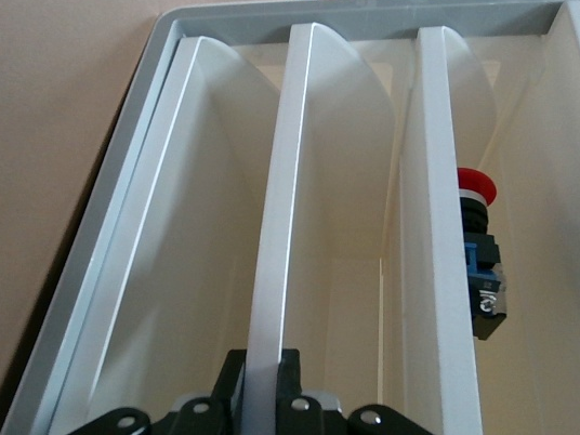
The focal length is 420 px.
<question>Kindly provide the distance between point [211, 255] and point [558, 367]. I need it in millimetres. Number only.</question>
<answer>187</answer>
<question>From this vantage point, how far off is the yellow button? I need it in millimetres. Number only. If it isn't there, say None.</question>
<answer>None</answer>
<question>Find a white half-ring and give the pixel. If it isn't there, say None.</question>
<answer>None</answer>
